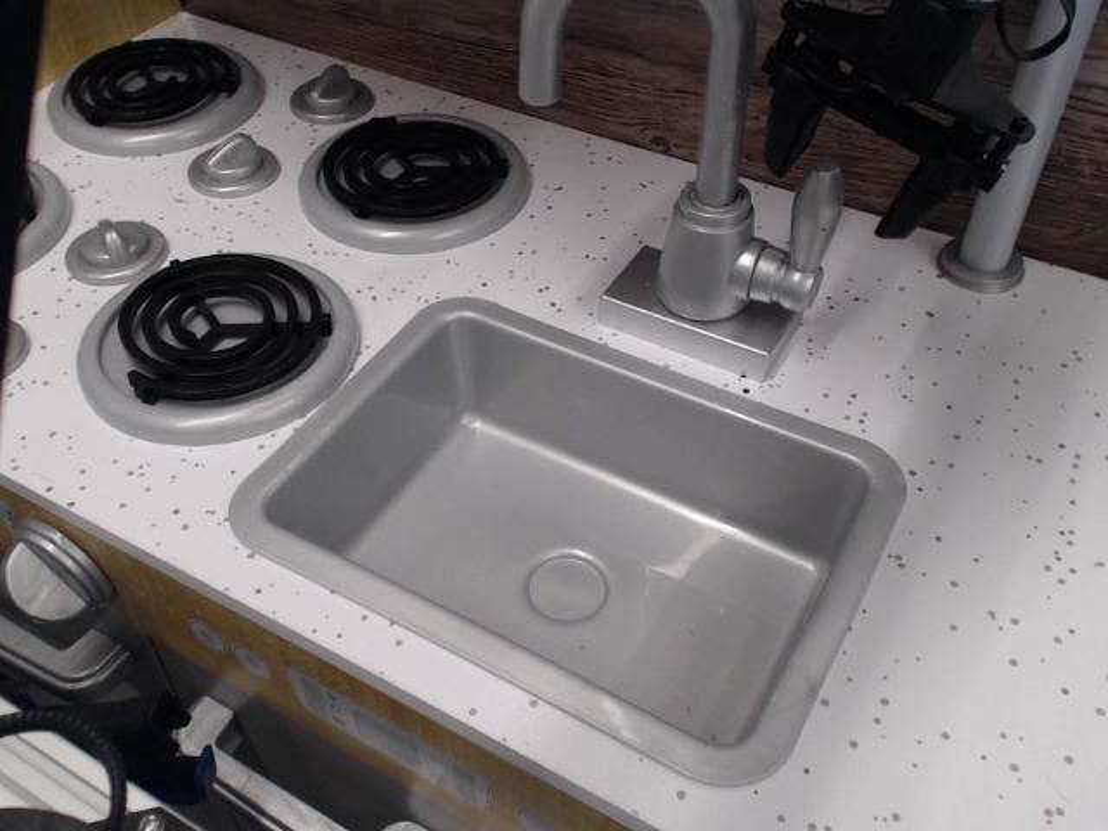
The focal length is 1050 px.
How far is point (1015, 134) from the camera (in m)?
0.38
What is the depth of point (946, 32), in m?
0.36
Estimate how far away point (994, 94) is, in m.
0.39
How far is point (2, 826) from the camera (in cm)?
25.7
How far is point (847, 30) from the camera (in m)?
0.40
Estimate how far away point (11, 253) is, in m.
0.14
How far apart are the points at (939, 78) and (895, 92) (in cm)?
1.6
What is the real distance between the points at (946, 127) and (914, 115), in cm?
1.3
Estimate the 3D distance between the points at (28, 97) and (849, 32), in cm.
33.9
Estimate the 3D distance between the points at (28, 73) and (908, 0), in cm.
31.6
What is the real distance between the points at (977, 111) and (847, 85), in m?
0.05
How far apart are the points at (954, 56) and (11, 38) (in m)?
0.33
